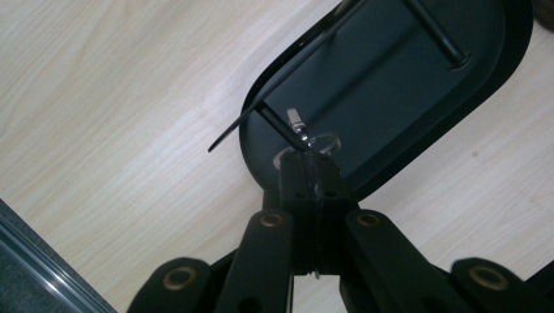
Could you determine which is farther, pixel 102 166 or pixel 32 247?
pixel 32 247

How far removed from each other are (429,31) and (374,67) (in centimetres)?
6.1

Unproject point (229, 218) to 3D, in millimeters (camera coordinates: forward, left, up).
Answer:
(299, 50, -65)

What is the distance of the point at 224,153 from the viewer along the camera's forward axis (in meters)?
0.290

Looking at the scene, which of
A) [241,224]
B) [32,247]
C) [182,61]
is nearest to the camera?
[182,61]

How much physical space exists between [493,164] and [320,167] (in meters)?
0.288

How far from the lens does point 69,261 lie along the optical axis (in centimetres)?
30.8

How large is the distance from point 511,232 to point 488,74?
17.0 centimetres

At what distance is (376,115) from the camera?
28.6 cm

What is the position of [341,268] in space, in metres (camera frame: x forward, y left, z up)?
(0.081, -0.018, -0.032)

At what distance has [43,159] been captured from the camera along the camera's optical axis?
29.2cm

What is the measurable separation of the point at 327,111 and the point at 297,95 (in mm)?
34

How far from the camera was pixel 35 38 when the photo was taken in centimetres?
27.4

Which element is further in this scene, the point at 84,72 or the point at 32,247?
the point at 32,247

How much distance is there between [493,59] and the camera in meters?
0.278

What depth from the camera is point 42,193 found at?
297 mm

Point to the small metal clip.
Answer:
(299, 124)

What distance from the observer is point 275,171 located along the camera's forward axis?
29.4cm
